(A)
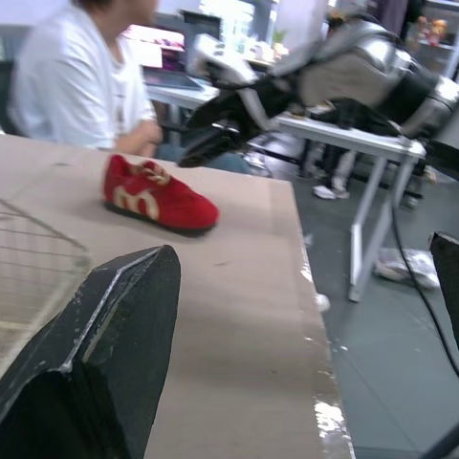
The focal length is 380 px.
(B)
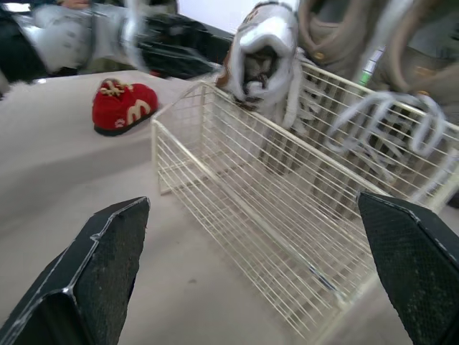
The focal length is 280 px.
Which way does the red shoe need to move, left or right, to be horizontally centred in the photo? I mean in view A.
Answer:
right
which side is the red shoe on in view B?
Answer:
left
